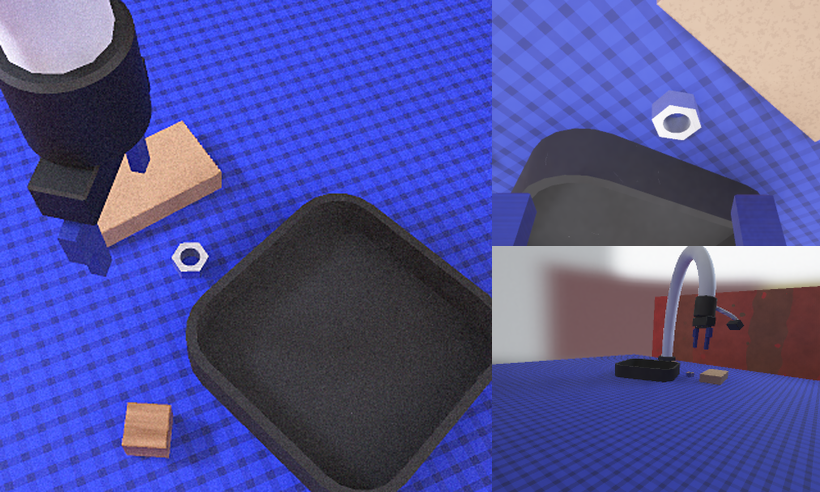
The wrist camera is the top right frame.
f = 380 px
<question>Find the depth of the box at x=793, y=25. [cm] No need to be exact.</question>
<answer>16</answer>
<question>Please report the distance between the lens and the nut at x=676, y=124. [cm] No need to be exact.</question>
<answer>23</answer>
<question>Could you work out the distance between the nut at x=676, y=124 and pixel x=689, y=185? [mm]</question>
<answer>47</answer>
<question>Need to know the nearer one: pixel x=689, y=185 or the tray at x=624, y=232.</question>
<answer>pixel x=689, y=185</answer>
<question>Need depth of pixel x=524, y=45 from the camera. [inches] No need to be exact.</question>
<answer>8</answer>
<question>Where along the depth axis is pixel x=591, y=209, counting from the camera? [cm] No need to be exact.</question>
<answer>30</answer>
